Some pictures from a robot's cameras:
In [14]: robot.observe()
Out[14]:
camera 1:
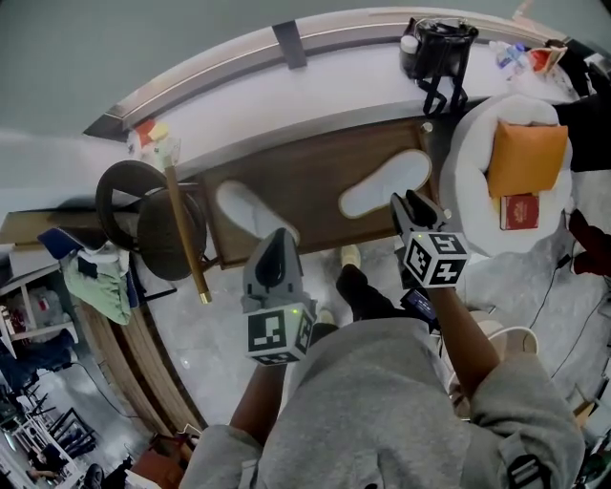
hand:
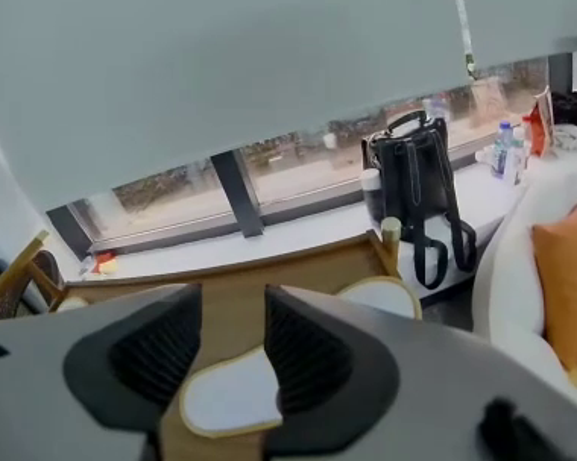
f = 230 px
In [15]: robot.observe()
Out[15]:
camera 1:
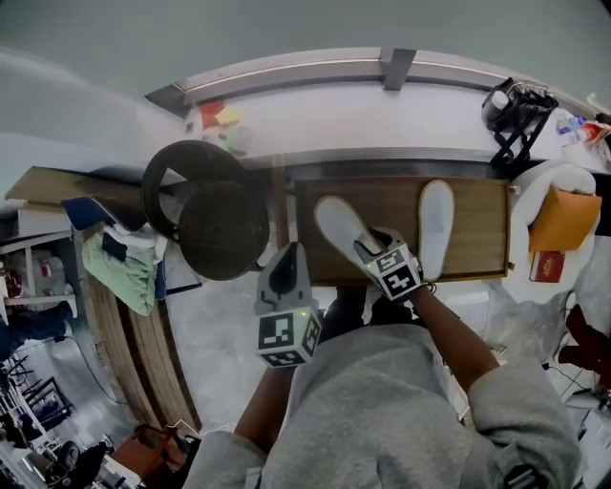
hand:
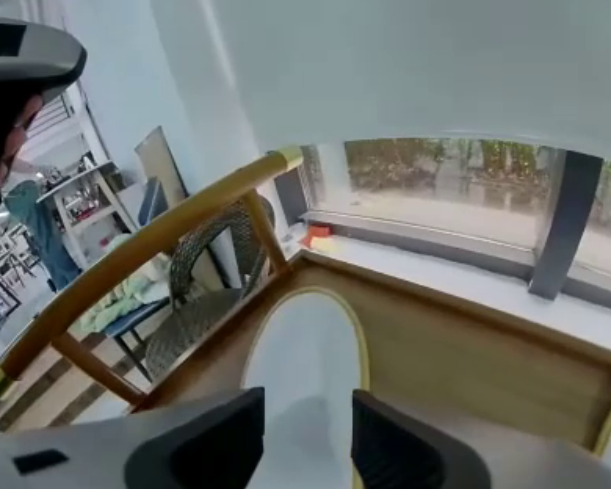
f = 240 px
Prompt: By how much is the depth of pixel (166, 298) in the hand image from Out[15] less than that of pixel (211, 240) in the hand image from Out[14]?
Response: 14.0 centimeters

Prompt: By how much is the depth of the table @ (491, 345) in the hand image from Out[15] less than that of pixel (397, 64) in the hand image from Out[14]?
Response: 36.2 centimeters

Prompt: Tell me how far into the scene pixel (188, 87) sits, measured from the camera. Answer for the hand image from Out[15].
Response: 65.2 centimeters

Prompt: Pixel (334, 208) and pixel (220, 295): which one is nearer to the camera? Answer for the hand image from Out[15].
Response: pixel (220, 295)

